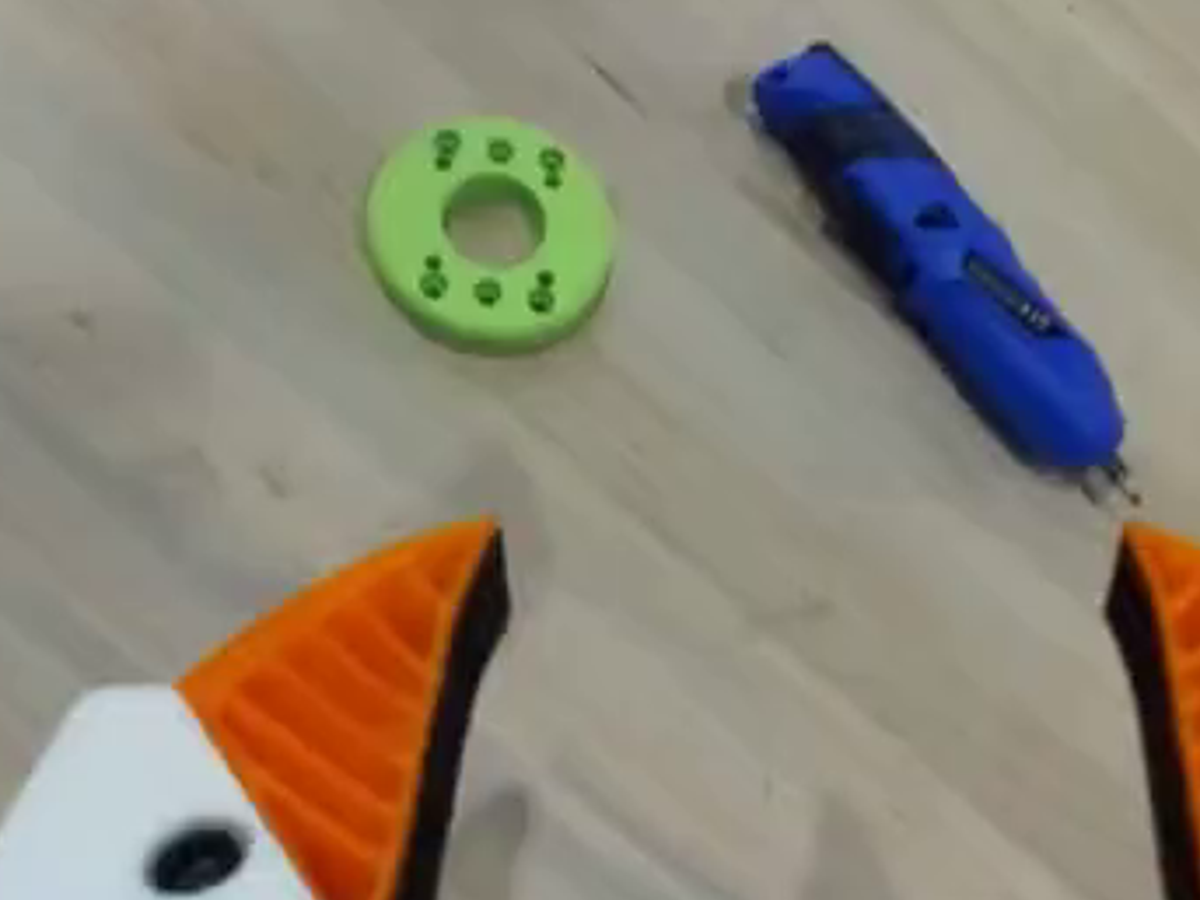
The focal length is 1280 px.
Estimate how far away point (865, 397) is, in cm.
51.7
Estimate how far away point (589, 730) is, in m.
0.453
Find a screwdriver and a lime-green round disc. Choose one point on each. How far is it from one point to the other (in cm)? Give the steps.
Screwdriver: pixel (911, 222), depth ~ 49.7 cm
Lime-green round disc: pixel (474, 162), depth ~ 47.4 cm
Difference across the image ~ 16.5 cm
Depth difference = 49.7 - 47.4 = 2.3 cm
Straight-line distance = sqrt(difference across the image**2 + depth difference**2) = sqrt(16.5**2 + 2.3**2) = 16.7 cm
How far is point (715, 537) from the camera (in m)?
0.484
